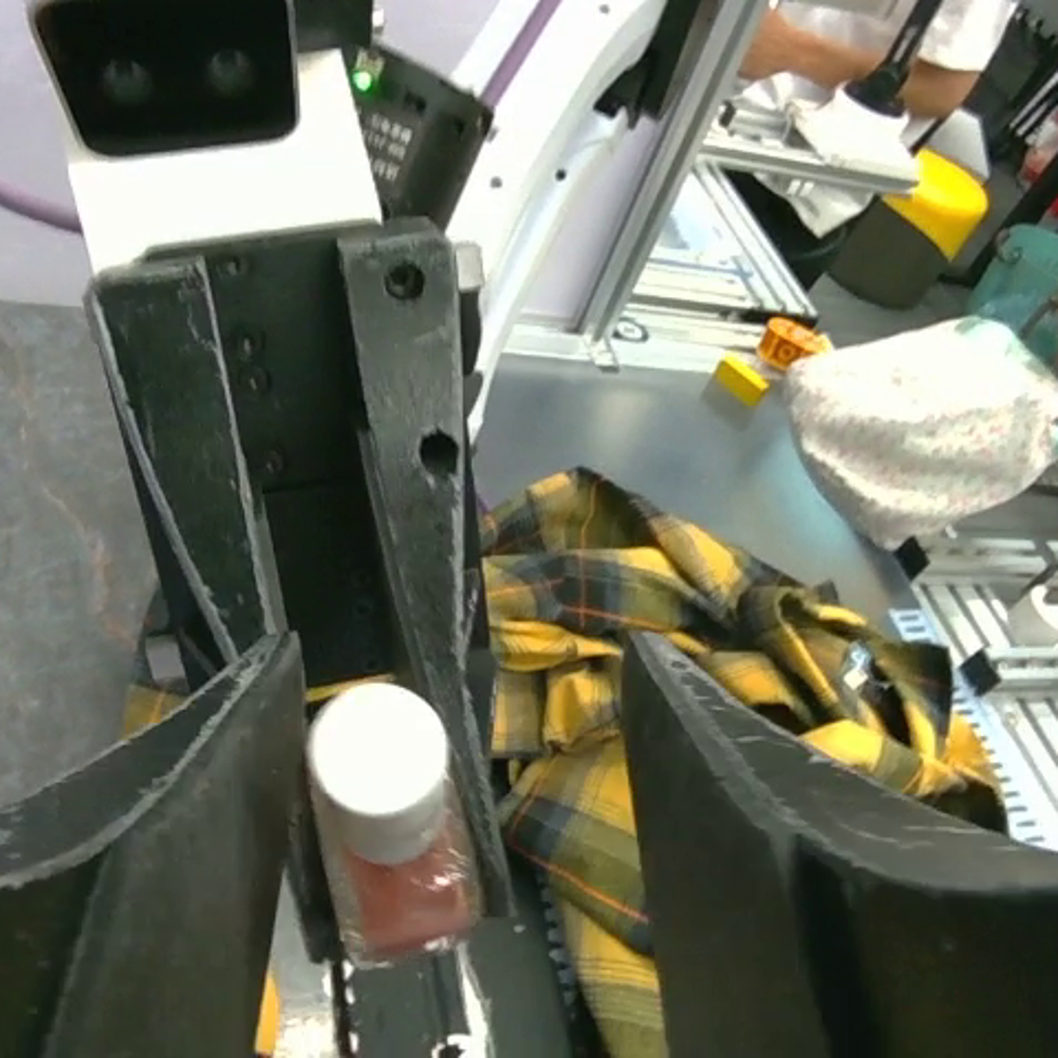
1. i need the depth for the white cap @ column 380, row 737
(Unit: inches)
4.4
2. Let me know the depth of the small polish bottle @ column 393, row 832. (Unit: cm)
11.8
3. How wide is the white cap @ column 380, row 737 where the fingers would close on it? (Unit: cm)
1.6
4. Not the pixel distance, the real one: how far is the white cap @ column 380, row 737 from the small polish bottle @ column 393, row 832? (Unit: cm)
1.5
